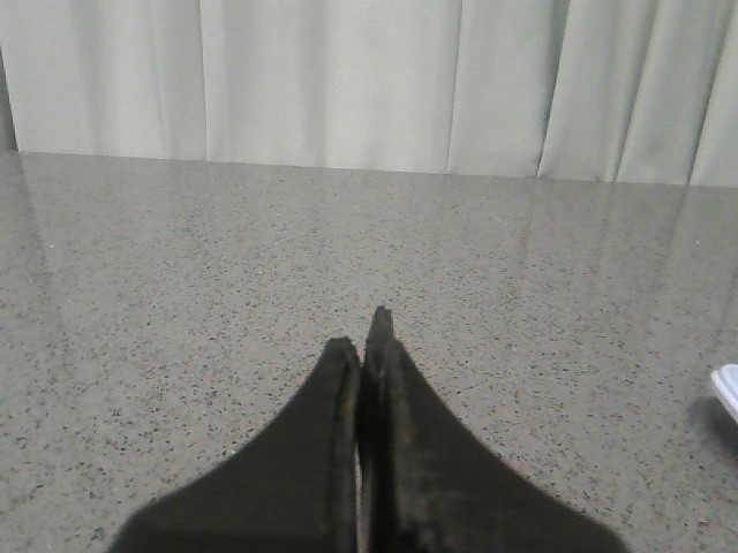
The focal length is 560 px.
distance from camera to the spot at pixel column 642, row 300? I'd estimate 44.6 cm.
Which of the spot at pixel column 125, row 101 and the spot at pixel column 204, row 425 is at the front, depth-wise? Should be the spot at pixel column 204, row 425.
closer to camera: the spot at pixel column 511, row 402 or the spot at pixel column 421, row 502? It looks like the spot at pixel column 421, row 502 is nearer.
